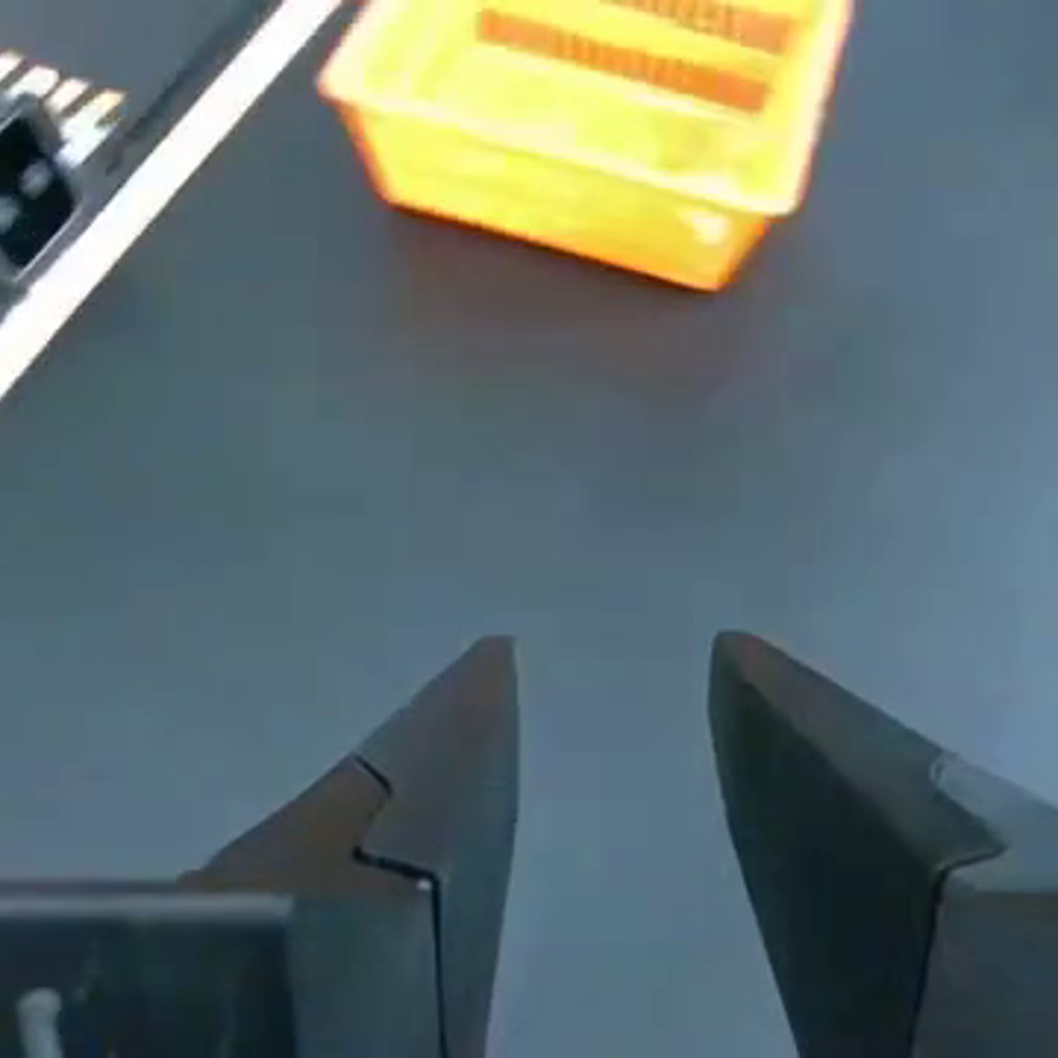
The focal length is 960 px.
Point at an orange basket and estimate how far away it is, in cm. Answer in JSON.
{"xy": [556, 101], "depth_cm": 37.9}
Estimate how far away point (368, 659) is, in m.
0.277
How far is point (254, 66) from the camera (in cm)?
38.4
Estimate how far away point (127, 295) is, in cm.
33.2
